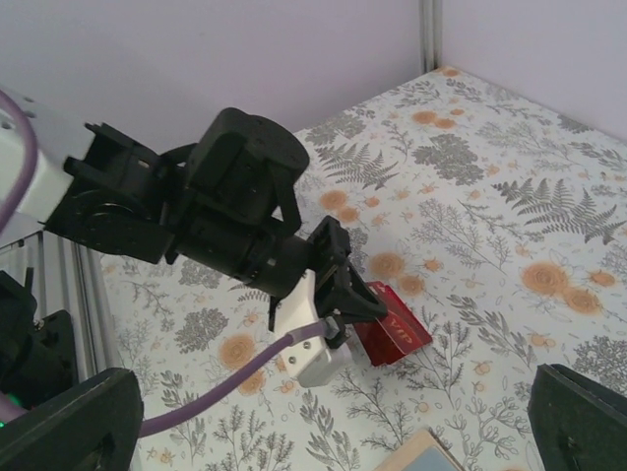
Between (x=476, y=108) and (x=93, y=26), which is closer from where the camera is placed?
(x=93, y=26)

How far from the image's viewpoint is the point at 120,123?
646mm

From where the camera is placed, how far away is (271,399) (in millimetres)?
413

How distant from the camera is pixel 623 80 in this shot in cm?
53.1

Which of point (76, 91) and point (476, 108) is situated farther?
point (476, 108)

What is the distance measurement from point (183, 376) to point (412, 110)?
55.3cm

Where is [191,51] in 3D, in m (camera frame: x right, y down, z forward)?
(-0.182, -0.274, 0.638)

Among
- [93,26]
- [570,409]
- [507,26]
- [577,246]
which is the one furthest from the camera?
[507,26]

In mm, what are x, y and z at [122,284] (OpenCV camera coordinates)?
(-255, 65, 573)

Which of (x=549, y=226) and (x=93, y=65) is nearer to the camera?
(x=549, y=226)

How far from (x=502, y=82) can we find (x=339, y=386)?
0.596 metres

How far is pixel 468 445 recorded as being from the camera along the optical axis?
0.346m

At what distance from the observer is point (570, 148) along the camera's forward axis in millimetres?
576

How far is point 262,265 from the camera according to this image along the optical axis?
327 millimetres

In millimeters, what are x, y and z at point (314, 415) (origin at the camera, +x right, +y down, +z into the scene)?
(1, 168, 393)

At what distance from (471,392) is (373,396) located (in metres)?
0.090

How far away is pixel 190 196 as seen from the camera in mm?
291

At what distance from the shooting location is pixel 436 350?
41.2cm

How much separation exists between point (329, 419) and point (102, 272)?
390mm

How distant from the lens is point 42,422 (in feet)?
0.226

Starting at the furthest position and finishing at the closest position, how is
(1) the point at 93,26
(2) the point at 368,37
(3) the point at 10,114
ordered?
1. (2) the point at 368,37
2. (1) the point at 93,26
3. (3) the point at 10,114

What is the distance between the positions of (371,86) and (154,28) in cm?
40.2

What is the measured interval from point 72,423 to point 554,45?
72.3cm
